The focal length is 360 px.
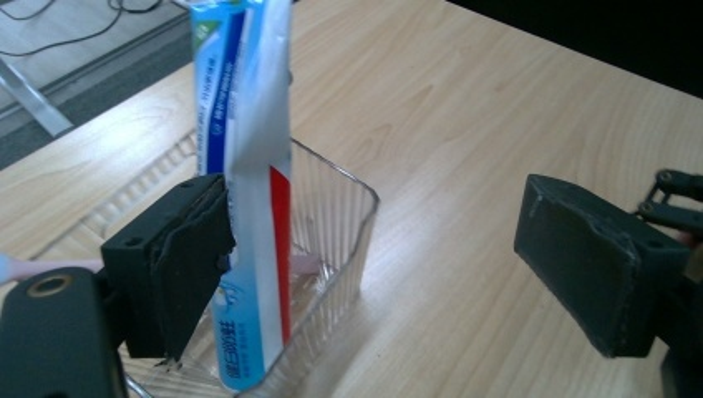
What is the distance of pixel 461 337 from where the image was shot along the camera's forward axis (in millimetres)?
225

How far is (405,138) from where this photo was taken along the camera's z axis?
0.319 metres

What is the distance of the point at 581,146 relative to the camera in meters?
0.313

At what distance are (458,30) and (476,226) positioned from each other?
0.847 ft

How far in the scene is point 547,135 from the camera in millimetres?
321

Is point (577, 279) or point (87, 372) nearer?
point (87, 372)

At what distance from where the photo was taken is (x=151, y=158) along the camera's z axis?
307 millimetres

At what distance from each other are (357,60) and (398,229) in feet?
0.674

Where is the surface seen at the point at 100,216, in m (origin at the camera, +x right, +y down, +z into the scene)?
(-0.109, 0.007, 0.155)

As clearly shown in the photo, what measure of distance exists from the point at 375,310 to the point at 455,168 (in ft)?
0.452

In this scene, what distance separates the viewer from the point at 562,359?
218 mm

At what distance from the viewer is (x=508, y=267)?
25.1 centimetres

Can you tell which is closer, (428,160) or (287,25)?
(287,25)

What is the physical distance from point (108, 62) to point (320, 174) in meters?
1.556

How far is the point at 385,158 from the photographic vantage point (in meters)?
0.306

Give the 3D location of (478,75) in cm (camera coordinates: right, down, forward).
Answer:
(12.9, -12.7, 36.7)

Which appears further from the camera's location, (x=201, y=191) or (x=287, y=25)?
(x=287, y=25)

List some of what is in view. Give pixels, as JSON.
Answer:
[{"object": "box", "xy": [349, 241]}]
